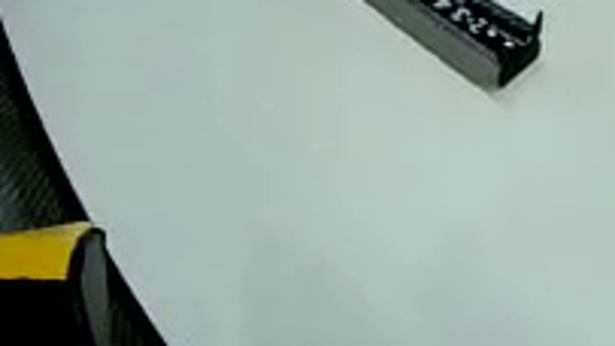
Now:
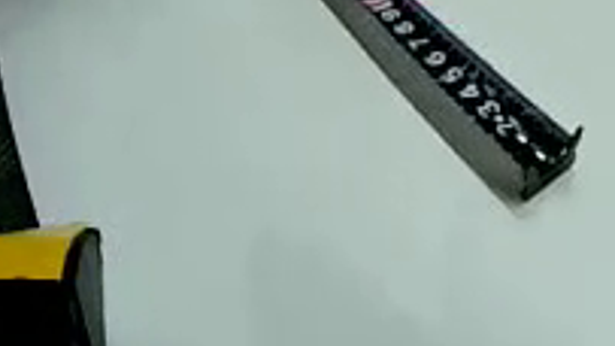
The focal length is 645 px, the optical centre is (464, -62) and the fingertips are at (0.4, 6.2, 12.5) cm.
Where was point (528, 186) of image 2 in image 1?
[503, 72]
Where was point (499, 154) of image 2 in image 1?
[474, 46]
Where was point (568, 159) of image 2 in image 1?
[537, 43]
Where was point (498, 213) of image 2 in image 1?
[478, 105]
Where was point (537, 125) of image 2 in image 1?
[506, 20]
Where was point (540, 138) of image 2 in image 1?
[509, 27]
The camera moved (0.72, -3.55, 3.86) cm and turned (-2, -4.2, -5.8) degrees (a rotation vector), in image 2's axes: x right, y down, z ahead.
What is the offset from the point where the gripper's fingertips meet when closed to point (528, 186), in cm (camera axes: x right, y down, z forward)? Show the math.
In image 1: (503, 72)
Lens distortion: too large to triangulate
Depth ≈ 20.0 cm
Right of the camera ≈ 2.1 cm
Down from the camera ≈ 8.1 cm
Offset = (right, down, depth) − fingertips = (2.1, 8.1, 20.0) − (0.4, 6.2, 12.5) = (1.7, 1.9, 7.5) cm
Between the fingers? no
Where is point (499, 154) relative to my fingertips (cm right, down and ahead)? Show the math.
In image 1: (474, 46)
Lens distortion: small
Without the rotation = (474, 46) rotated by (2, 4.2, 5.8) degrees = (511, 26)
Parallax in y = 26 − 154 = -128 px
Pixels from centre = 26 − (-62) = 88 px
Depth = (focal length × move down − pixels from centre × move ahead) / parallax = (645 × (-3.55) − 88 × 3.86) / (-128) = (-2289.75 − 339.68) / (-128) = -2629.43 / (-128) = 20.5 cm
Right of the camera ≈ 1.2 cm
Down from the camera ≈ 7.1 cm
Offset = (right, down, depth) − fingertips = (1.2, 7.1, 20.5) − (0.4, 6.2, 12.5) = (0.8, 0.9, 8.0) cm
Between the fingers? no
